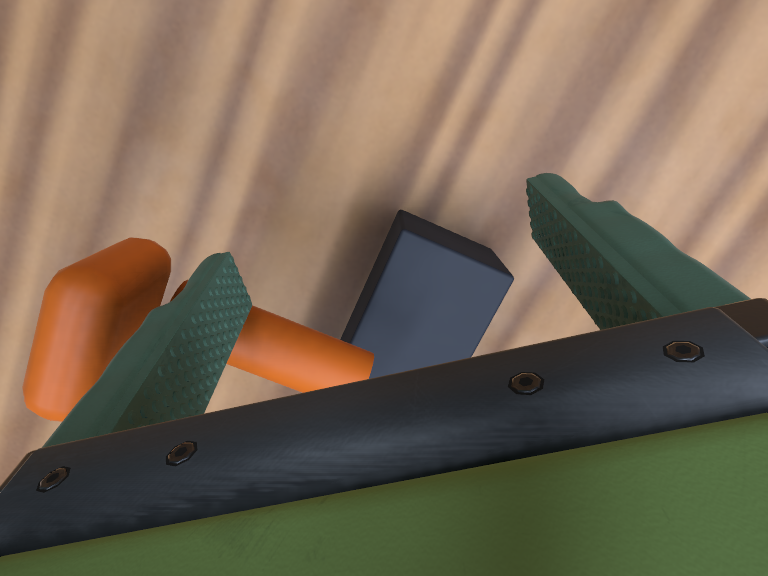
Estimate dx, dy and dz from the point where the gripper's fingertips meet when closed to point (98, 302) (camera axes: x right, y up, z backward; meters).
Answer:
(-0.082, -0.020, 0.040)

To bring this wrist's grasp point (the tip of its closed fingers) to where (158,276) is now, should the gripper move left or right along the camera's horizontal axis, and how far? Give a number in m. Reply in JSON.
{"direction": "left", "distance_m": 0.079}

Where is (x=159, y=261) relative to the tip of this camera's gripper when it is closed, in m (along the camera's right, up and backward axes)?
(-0.079, -0.006, 0.007)

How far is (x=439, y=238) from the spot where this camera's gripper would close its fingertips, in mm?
69

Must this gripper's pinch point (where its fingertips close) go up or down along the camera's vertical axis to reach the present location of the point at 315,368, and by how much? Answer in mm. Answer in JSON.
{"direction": "down", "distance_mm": 48}

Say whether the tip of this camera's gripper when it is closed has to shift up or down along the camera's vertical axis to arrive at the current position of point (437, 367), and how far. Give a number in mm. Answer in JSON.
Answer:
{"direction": "down", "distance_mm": 28}

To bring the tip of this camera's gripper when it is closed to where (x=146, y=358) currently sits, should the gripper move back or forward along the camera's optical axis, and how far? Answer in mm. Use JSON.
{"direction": "back", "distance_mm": 60}

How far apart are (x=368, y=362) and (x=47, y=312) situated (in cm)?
11.1

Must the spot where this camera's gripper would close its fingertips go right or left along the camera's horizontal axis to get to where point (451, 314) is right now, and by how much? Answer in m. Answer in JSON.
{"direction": "right", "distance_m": 0.034}

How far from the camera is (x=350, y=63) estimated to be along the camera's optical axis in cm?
25.9

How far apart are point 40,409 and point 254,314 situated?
0.07 m

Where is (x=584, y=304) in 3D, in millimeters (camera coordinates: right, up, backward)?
(54, -4, -135)

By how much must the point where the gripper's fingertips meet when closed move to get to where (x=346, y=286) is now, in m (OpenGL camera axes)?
(-0.021, -0.015, -0.113)

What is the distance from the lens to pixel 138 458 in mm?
74

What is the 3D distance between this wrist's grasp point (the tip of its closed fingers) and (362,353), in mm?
49

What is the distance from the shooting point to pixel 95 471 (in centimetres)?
7.4

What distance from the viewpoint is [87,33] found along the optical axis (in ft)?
0.83

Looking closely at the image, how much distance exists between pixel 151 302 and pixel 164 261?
0.02m

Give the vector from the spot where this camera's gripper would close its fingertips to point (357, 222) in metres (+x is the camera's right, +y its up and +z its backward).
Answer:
(-0.014, 0.022, -0.101)

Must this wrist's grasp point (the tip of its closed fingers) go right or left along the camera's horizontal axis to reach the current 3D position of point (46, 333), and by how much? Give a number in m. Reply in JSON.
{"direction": "left", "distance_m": 0.098}
